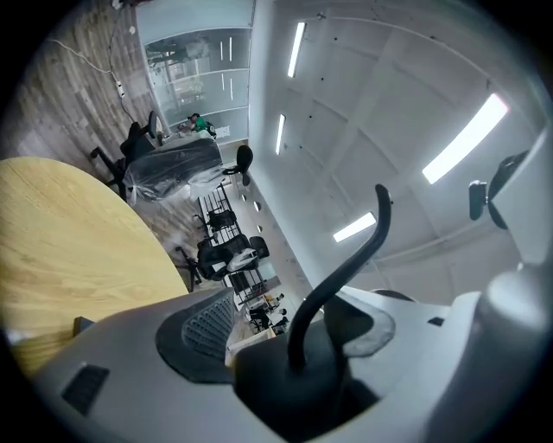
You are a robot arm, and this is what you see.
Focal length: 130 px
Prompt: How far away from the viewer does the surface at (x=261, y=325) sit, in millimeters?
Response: 4096

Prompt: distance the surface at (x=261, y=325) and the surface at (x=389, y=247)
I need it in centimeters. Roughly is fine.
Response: 492

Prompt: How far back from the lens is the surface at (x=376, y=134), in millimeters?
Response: 2072

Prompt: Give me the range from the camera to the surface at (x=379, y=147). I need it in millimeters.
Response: 2133

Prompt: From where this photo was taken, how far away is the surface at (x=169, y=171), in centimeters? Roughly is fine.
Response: 72

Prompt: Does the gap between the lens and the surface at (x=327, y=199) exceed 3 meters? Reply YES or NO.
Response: YES

